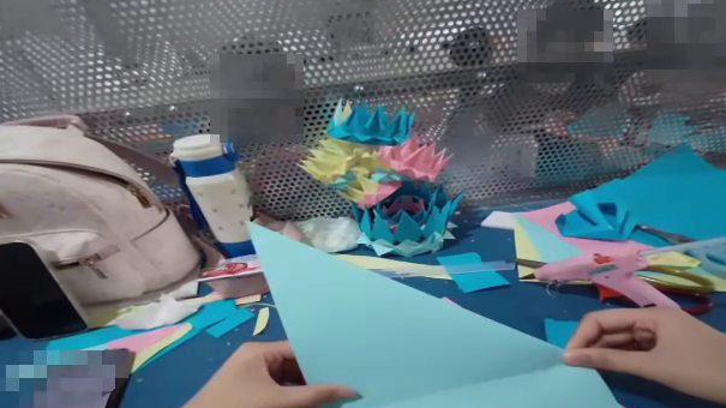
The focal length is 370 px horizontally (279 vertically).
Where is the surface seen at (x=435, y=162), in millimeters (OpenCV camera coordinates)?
(96, -68, 517)

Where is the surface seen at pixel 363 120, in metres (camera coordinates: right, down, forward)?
(0.000, -0.123, 0.470)

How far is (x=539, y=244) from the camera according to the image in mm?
507

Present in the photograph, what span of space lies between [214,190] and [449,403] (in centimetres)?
42.0

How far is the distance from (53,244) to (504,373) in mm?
473

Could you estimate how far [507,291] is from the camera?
0.412 metres

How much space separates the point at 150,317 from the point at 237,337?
11.4 centimetres

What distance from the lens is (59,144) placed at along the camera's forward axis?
0.414 m

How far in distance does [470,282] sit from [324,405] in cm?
25.5

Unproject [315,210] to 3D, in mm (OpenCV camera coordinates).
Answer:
(-78, 17, 622)

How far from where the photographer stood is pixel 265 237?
28.8 cm

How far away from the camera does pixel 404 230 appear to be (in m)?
0.487

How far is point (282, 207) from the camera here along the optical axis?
628 mm

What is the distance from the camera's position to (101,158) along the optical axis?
43.0 centimetres

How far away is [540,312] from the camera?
364 mm

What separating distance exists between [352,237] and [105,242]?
30.5 cm

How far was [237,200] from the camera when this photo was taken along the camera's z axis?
50.5 centimetres
